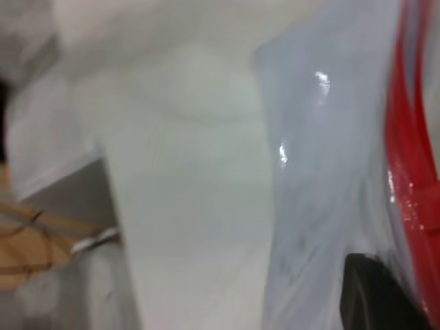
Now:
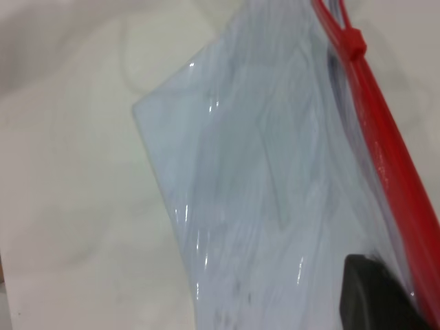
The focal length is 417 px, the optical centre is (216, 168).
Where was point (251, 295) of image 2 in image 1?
hidden
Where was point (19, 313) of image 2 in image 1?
[141, 294]
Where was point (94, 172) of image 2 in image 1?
[213, 163]
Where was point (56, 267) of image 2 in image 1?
[176, 254]
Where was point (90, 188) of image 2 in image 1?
[209, 180]
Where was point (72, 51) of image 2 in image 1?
[189, 35]
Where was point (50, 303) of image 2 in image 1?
[171, 288]
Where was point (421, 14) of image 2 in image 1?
out of view
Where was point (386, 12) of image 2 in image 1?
out of view
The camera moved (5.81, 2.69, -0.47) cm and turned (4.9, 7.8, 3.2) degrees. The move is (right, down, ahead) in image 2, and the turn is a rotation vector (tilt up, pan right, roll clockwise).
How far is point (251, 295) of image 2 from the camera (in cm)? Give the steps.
Same point in image 1: hidden, so can't triangulate
Estimated depth ≈ 31.4 cm
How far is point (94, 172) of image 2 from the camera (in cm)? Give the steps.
Same point in image 1: (213, 163)
Lens distortion: small
Without the rotation = (213, 163) rotated by (-4.9, -7.8, -3.2) degrees = (156, 201)
Disparity in x = 156 - 94 = 62 px
Pixels from centre = 156 - 216 = -60 px
Depth = (focal length * move right - pixels from centre * move ahead) / disparity = (417 * 5.81 - (-60) * (-0.47)) / 62 = (2422.77 - 28.2) / 62 = 2394.57 / 62 = 38.6 cm
